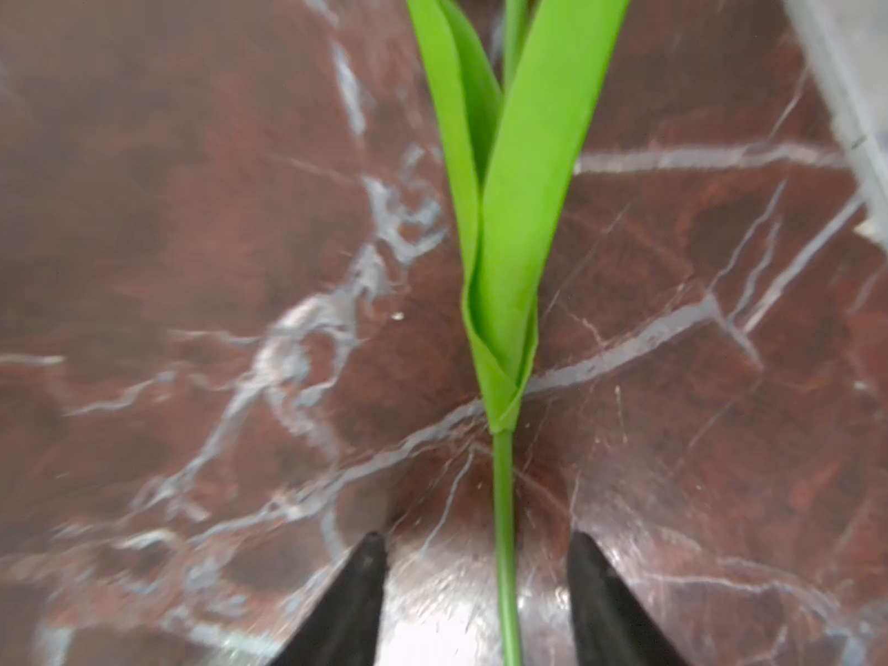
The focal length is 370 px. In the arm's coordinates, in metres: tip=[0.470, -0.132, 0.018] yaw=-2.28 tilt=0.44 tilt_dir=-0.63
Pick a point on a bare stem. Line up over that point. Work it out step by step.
Bare stem: at (505, 519)
Going straight down, the gripper lands at: (469, 533)
Error right in the picture ≈ 0.010 m
Error up in the picture ≈ 0.004 m
Picture right, in the arm's axes = (cos(yaw), sin(yaw)) = (cos(-2.28), sin(-2.28)) = (-0.651, -0.759)
Picture up, in the arm's axes = (-sin(yaw), cos(yaw)) = (0.759, -0.651)
Move = error right * picture right + error up * picture up = 0.010 * (-0.651, -0.759) + 0.004 * (0.759, -0.651) = (-0.003, -0.010) m
New position = tip + move = (0.470, -0.132) + (-0.003, -0.010) = (0.467, -0.142) m
Length of the move = sqrt((-0.003)^2 + (-0.010)^2) = 0.010 m
Lined up already (within 0.02 m)? 0.010 < 0.02, so yes
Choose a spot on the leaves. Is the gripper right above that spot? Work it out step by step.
Leaves: at (508, 260)
Going straight down, the gripper lands at: (469, 533)
Error right in the picture ≈ 0.009 m
Error up in the picture ≈ 0.066 m
Picture right, in the arm's axes = (cos(yaw), sin(yaw)) = (cos(-2.28), sin(-2.28)) = (-0.651, -0.759)
Picture up, in the arm's axes = (-sin(yaw), cos(yaw)) = (0.759, -0.651)
Move = error right * picture right + error up * picture up = 0.009 * (-0.651, -0.759) + 0.066 * (0.759, -0.651) = (0.044, -0.050) m
New position = tip + move = (0.470, -0.132) + (0.044, -0.050) = (0.514, -0.182) m
Length of the move = sqrt(0.044^2 + (-0.050)^2) = 0.067 m
Lined up (within 0.02 m)? 0.067 >= 0.02, so no
